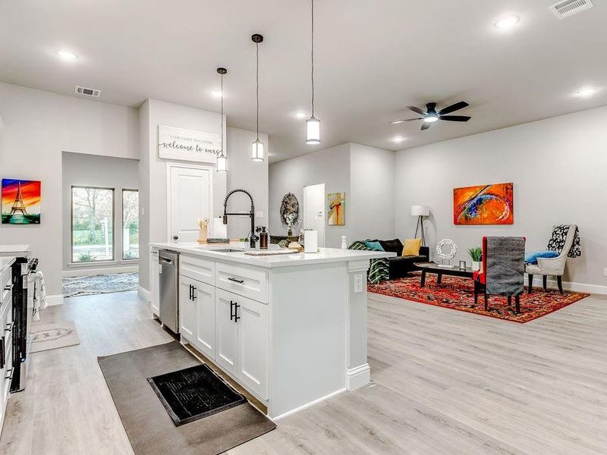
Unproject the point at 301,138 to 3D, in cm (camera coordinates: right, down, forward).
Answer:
(-4, -194, 749)

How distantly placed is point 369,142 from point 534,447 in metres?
6.83

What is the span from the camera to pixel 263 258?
205cm

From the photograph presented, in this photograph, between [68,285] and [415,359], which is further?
[68,285]

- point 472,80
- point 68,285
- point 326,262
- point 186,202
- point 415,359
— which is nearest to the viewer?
point 326,262

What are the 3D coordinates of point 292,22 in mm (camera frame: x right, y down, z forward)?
(-100, -1912, 3212)

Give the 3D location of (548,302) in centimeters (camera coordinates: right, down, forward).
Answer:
(342, 105, 473)

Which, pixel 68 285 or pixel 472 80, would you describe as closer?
pixel 472 80

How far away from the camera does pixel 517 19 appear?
3114 millimetres

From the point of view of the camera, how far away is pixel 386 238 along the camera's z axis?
848 centimetres

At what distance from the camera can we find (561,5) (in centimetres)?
290

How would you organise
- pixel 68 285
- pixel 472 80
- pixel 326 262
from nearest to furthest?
1. pixel 326 262
2. pixel 472 80
3. pixel 68 285

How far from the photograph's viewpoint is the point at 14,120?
4.67m

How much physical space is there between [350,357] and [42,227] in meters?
4.79

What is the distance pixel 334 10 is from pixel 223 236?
96.1 inches

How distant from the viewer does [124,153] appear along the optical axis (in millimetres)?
5501

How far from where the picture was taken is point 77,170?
7.99 meters

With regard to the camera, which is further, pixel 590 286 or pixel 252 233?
pixel 590 286

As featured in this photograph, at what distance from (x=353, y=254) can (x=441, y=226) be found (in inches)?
234

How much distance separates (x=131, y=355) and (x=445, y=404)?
8.33 ft

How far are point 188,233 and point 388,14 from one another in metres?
4.11

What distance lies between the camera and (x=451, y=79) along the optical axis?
14.5ft

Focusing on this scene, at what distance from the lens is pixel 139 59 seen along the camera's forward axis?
12.9 ft
